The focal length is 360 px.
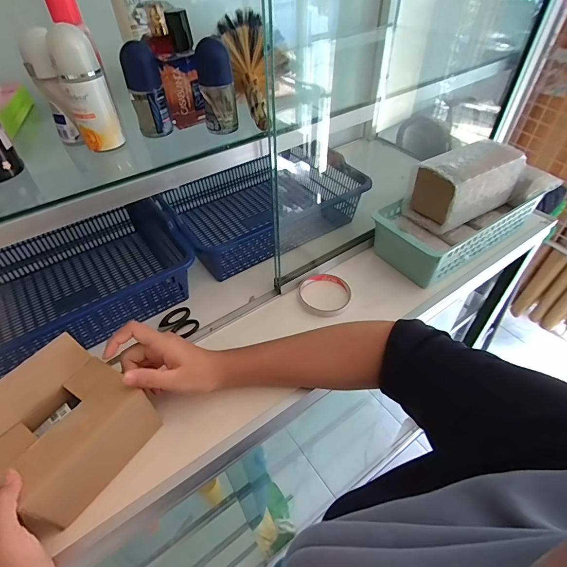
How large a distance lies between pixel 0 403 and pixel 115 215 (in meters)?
0.39

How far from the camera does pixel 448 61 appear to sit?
4.840ft

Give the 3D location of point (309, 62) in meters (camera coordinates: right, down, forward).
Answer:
(0.164, -1.420, 2.287)

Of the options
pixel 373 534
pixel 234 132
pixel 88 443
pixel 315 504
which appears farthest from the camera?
pixel 315 504

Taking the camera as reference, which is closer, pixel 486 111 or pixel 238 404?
pixel 238 404

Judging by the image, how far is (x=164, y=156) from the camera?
428 millimetres

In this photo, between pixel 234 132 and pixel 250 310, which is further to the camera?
pixel 250 310

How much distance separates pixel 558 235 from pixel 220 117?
1.75 metres

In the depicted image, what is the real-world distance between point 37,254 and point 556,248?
1.96 m

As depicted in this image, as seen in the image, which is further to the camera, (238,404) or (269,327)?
(269,327)

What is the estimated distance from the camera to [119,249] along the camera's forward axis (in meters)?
0.65

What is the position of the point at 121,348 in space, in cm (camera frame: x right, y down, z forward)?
(-17.8, 7.2, 39.2)

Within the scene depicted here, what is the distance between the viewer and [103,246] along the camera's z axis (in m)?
0.66

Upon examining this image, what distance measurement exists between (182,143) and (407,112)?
1472 mm

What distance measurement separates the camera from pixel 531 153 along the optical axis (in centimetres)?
176.6

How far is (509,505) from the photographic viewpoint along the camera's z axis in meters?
0.20

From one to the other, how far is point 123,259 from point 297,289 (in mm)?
321

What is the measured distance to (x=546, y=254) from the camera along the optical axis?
1670mm

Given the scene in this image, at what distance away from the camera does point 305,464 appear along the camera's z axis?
4.399 ft

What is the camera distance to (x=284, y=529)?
3.967 ft

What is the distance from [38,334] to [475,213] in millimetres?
702

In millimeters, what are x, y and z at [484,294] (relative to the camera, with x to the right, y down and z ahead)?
(513, 29, 910)

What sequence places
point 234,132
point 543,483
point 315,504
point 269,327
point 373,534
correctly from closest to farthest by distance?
1. point 543,483
2. point 373,534
3. point 234,132
4. point 269,327
5. point 315,504
